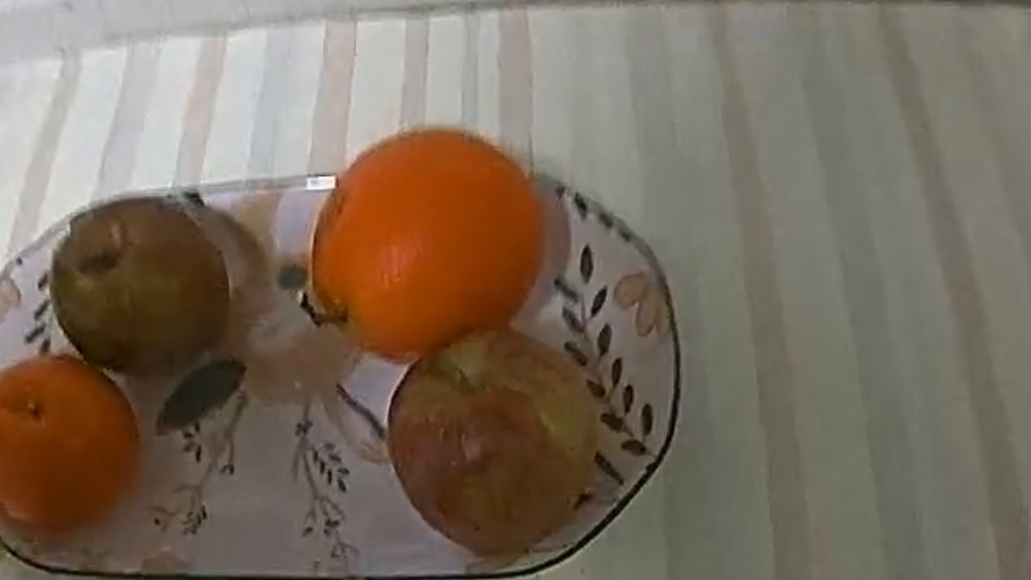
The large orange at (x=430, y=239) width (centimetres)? About 7.3 cm.
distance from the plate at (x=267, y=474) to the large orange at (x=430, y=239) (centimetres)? About 11.0 cm.
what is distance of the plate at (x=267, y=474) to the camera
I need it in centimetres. About 36.1 cm.
